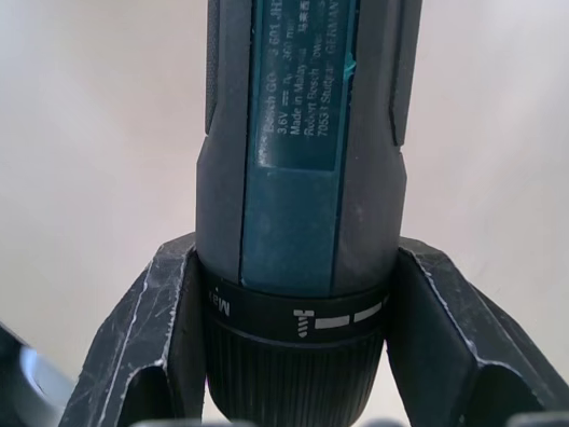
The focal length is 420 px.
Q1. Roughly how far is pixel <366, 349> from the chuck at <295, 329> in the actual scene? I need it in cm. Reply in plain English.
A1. It comes to 1.6 centimeters.

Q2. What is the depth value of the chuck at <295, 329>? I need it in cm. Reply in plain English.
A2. Around 7.2 centimeters.

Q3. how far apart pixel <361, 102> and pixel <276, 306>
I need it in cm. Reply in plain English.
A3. Just about 3.5 centimeters.

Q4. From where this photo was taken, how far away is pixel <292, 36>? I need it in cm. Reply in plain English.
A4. 6.0 centimeters or so.

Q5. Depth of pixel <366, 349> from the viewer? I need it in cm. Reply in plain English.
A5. 7.9 centimeters or so.

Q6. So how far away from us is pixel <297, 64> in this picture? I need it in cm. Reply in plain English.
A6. 6.1 centimeters.

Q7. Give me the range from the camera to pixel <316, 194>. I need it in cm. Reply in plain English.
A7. It's about 6.6 centimeters away.

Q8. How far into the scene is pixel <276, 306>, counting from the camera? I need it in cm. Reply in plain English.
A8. I'd estimate 7.0 centimeters.

